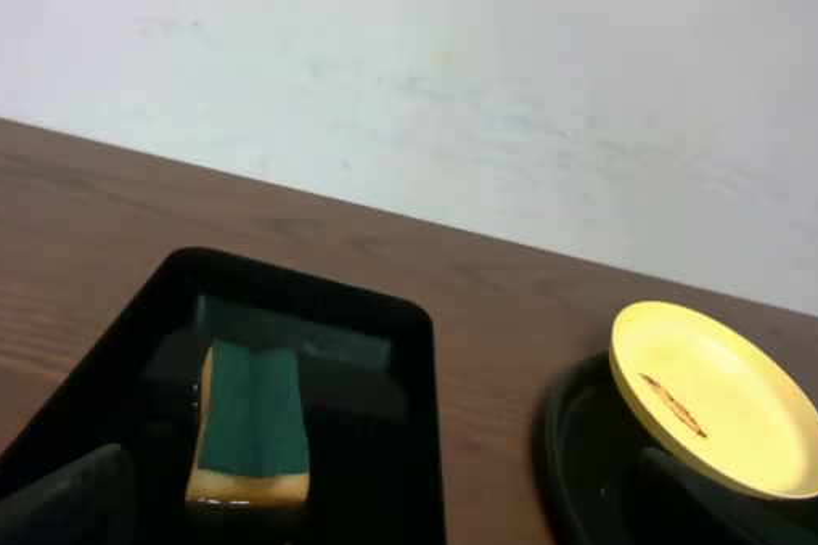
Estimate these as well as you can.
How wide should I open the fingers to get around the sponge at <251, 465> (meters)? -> around 0.049 m
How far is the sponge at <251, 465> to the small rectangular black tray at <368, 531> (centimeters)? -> around 6.9 cm
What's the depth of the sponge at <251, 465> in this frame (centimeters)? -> around 24.1 cm
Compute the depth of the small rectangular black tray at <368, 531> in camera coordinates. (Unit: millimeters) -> around 260 mm
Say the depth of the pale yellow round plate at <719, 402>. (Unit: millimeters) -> around 422 mm
